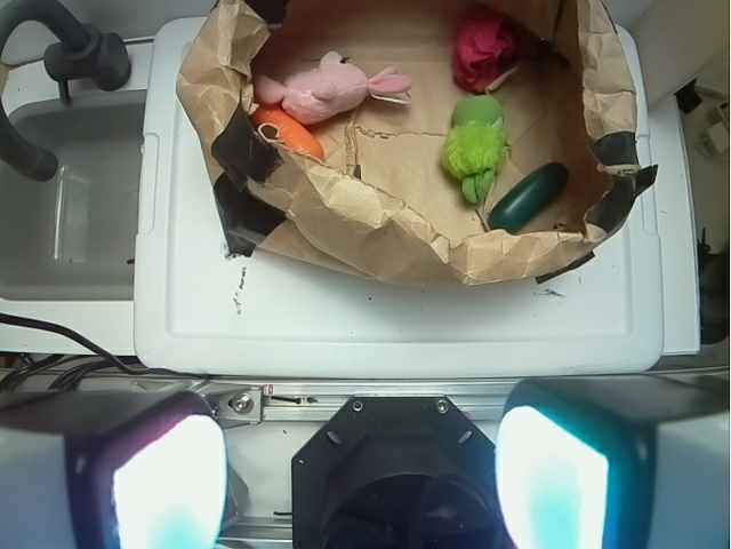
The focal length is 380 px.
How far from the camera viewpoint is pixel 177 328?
0.28 m

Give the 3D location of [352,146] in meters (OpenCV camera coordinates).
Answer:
(0.004, -0.103, 0.291)

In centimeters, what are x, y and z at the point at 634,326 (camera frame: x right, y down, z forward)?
(21.6, 3.5, 27.0)

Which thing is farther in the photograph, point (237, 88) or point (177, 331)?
point (177, 331)

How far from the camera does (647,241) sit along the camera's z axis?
276mm

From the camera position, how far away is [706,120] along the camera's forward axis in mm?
283

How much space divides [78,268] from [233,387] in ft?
0.58

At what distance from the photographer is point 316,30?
0.957ft

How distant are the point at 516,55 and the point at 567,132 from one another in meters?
0.07

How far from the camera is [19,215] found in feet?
1.05

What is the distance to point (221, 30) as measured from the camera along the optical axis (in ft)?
0.66

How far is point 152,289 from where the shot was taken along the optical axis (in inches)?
11.05

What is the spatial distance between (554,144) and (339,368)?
0.761 ft

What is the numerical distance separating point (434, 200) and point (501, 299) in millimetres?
88

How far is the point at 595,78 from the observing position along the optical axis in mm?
196

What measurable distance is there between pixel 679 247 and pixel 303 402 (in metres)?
0.32

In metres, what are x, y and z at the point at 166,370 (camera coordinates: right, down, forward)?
(-0.140, 0.069, 0.286)

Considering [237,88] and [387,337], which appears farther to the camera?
[387,337]

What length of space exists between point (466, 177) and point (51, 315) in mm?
356

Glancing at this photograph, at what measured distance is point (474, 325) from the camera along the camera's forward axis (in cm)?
27.2
